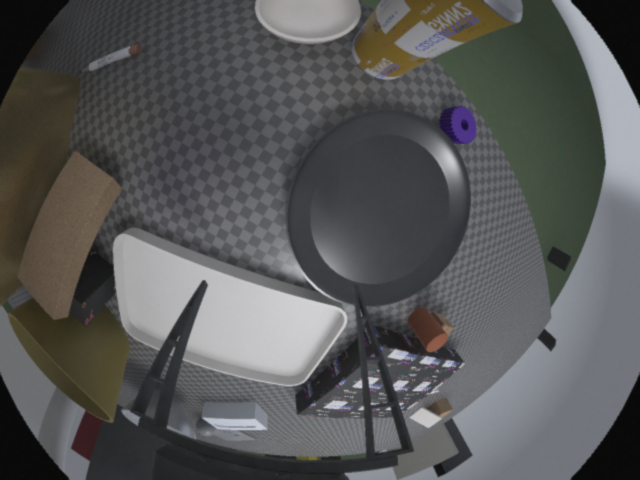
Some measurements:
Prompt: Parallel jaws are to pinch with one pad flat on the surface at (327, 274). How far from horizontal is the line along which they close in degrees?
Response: 61°

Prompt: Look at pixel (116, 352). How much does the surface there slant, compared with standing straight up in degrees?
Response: 11°

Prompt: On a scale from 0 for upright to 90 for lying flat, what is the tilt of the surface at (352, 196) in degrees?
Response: 90°

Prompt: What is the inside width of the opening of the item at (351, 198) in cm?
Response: 18.5 cm

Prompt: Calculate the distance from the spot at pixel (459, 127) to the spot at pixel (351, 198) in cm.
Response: 12.7 cm

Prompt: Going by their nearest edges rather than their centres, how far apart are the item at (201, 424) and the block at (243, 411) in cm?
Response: 3.4 cm

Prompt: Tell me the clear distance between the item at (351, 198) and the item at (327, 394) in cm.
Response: 4.1 cm

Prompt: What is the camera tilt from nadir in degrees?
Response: 24°

